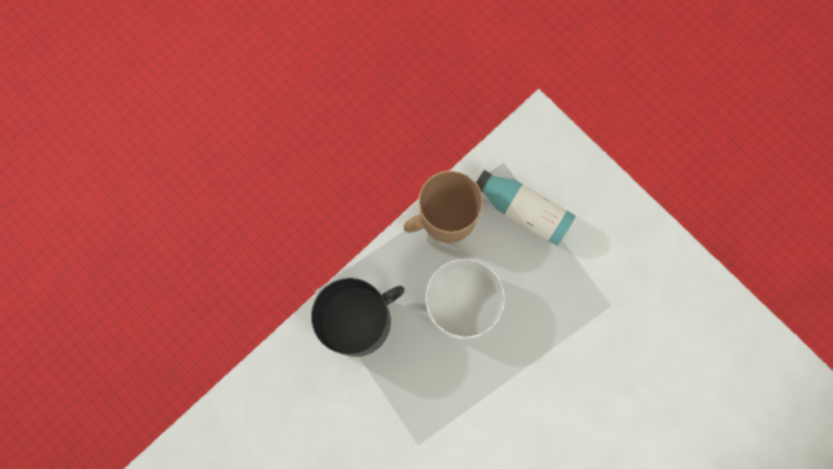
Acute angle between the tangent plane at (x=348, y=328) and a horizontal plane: 0 deg
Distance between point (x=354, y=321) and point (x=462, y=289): 16 centimeters
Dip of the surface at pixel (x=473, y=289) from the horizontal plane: 0 deg
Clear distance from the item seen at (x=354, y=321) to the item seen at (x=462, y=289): 3 centimeters
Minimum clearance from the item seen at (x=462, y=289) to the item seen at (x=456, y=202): 3 centimeters
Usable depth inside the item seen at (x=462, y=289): 6 centimeters
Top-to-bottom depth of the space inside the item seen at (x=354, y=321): 9 centimeters
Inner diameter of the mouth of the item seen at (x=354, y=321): 9 centimeters
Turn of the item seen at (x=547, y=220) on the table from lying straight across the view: 32 deg
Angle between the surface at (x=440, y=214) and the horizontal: 0 deg
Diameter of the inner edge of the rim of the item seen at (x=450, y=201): 8 centimeters
